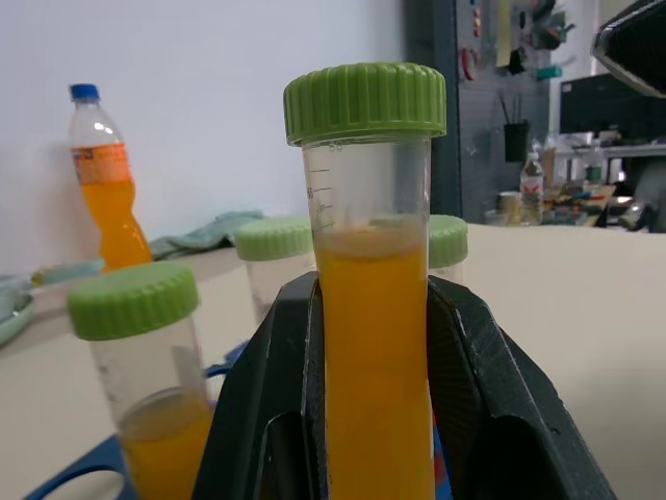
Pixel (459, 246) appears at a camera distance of 14.0 cm.
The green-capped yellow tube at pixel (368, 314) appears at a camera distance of 8.4 cm.
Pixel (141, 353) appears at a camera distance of 11.6 cm.
